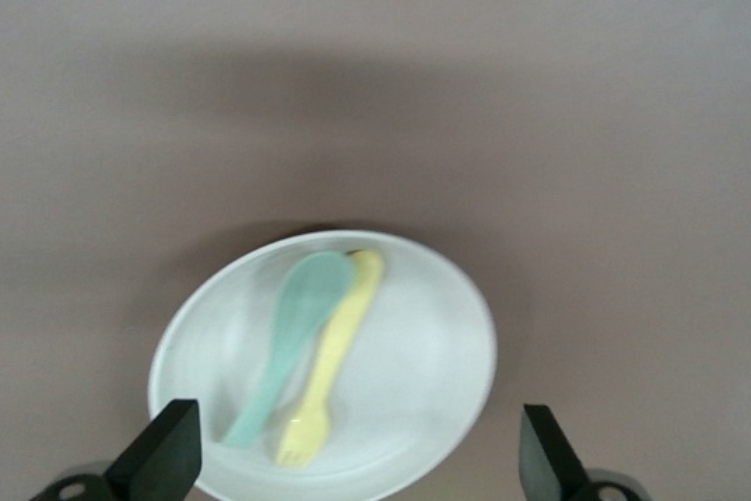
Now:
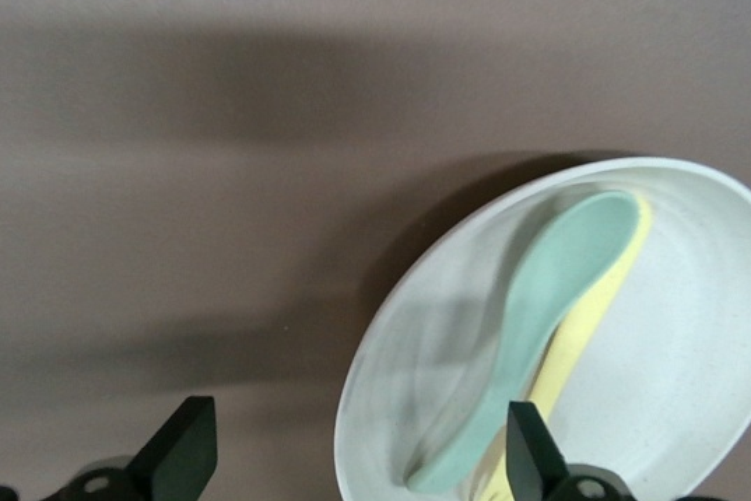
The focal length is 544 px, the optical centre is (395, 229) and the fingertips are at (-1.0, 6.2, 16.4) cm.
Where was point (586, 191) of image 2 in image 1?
[320, 247]
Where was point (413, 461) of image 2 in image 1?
[224, 421]
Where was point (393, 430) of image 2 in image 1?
[205, 392]
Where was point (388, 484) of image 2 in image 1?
[209, 441]
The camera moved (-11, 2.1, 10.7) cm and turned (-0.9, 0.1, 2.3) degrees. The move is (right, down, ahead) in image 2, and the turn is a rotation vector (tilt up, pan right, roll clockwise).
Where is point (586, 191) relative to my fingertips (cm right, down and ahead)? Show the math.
Match in image 1: (320, 247)
Lens distortion: small
Corrected for the turn = (320, 247) rotated by (0.9, -0.1, -2.3) degrees = (320, 241)
Disparity in x = 320 - 586 = -266 px
Pixels from centre = 320 - 395 = -75 px
Depth = (focal length · move right - pixels from centre · move ahead) / disparity = (544 · (-11) - (-75) · 10.7) / (-266) = (-5984 - (-802.5)) / (-266) = -5181.5 / (-266) = 19.5 cm
Right of the camera = (x - centre x) · depth / focal length = (586 - 395) · 19.5 / 544 = 6.8 cm
Down from the camera = (y - centre y) · depth / focal length = (191 - 229) · 19.5 / 544 = -1.4 cm
From the fingertips = (right, down, depth) - fingertips = (6.8, -1.4, 19.5) - (-1.0, 6.2, 16.4) = (7.8, -7.6, 3.1) cm
Would closing now pinch that exact spot? no
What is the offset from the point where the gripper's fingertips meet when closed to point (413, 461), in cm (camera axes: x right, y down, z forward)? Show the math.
Match in image 1: (224, 421)
Lens distortion: small
Corrected for the turn = (224, 421) rotated by (0.9, -0.1, -2.3) degrees = (232, 418)
Disparity in x = 232 - 413 = -181 px
Pixels from centre = 232 - 395 = -163 px
Depth = (focal length · move right - pixels from centre · move ahead) / disparity = (544 · (-11) - (-163) · 10.7) / (-181) = (-5984 - (-1744.1)) / (-181) = -4239.9 / (-181) = 23.4 cm
Right of the camera = (x - centre x) · depth / focal length = (413 - 395) · 23.4 / 544 = 0.8 cm
Down from the camera = (y - centre y) · depth / focal length = (461 - 229) · 23.4 / 544 = 10.0 cm
From the fingertips = (right, down, depth) - fingertips = (0.8, 10.0, 23.4) - (-1.0, 6.2, 16.4) = (1.8, 3.8, 7.0) cm
Would closing now pinch that exact spot? no
